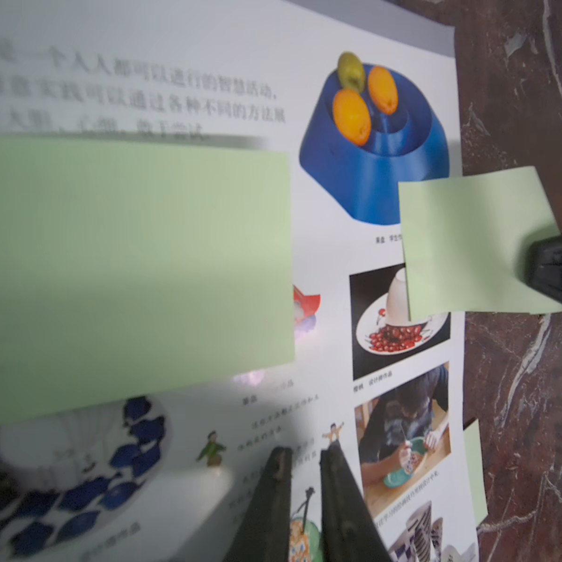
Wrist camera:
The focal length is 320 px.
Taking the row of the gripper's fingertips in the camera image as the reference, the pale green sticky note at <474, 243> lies above it.
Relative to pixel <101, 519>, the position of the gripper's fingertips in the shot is higher.
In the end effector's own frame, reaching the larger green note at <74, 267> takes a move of 4.6 cm left, 6.2 cm up and 0.5 cm back.
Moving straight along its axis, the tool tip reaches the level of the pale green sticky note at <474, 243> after 5.2 cm.
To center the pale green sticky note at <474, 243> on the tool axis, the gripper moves 6.6 cm right and 4.5 cm up.
